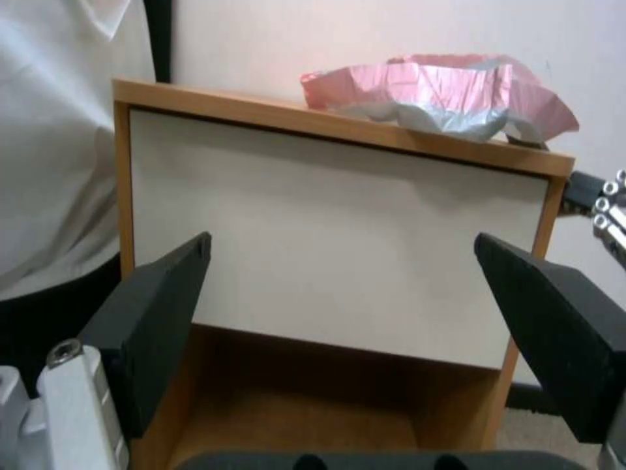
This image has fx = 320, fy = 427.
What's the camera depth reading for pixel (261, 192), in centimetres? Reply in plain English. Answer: The depth is 26.9 centimeters.
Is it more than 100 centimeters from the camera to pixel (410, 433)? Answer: no
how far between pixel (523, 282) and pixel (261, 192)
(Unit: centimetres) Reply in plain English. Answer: Around 20.8 centimeters.
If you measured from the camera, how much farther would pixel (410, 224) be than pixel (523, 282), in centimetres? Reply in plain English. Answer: The gap is 18.0 centimeters.
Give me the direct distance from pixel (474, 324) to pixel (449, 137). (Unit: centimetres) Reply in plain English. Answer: 14.1 centimeters
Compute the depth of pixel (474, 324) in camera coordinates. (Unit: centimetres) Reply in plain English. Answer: The camera is 29.9 centimeters from pixel (474, 324).
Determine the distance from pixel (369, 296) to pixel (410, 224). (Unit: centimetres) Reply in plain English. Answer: My estimate is 6.1 centimeters.
